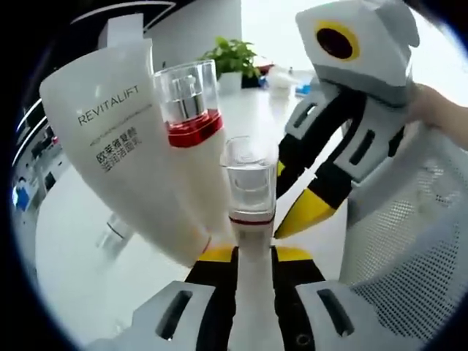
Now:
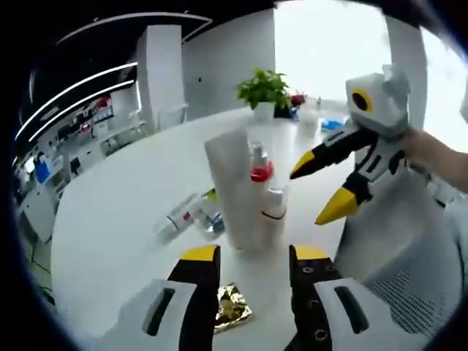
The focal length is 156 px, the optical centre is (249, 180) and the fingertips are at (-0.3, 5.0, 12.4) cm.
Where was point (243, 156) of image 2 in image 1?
[139, 90]
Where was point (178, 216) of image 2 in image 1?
[118, 221]
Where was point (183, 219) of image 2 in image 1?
[125, 225]
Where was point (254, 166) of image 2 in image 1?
[176, 120]
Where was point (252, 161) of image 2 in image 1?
[169, 108]
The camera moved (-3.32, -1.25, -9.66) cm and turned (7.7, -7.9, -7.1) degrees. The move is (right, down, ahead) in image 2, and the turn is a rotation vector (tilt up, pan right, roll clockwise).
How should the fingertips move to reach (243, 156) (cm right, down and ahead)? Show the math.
Match in image 1: (139, 90)
Lens distortion: too large to triangulate
Depth by eye ≈ 15.2 cm
Right of the camera = (x - centre x) · depth / focal length = (243 - 249) · 15.2 / 156 = -0.6 cm
Down from the camera = (y - centre y) · depth / focal length = (156 - 180) · 15.2 / 156 = -2.3 cm
Offset = (right, down, depth) - fingertips = (-0.6, -2.3, 15.2) - (-0.3, 5.0, 12.4) = (-0.3, -7.3, 2.8) cm
Between the fingers? no
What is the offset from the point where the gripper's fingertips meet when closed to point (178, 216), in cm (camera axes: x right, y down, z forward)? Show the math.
Match in image 1: (118, 221)
Lens distortion: too large to triangulate
Depth by eye ≈ 26.3 cm
Right of the camera ≈ -13.3 cm
Down from the camera ≈ 6.8 cm
Offset = (right, down, depth) - fingertips = (-13.3, 6.8, 26.3) - (-0.3, 5.0, 12.4) = (-13.0, 1.8, 13.9) cm
Between the fingers? no
